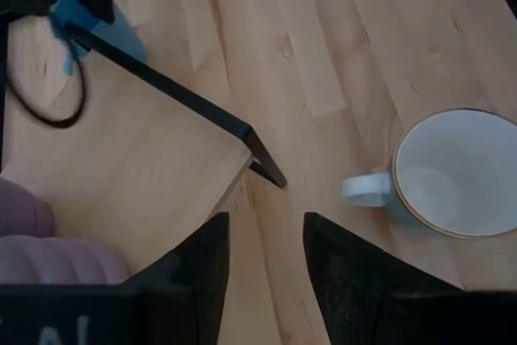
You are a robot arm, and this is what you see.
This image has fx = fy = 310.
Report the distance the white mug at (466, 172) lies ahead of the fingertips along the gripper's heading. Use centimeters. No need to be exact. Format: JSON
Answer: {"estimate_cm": 13}
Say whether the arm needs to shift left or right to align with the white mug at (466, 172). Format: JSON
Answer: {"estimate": "right"}
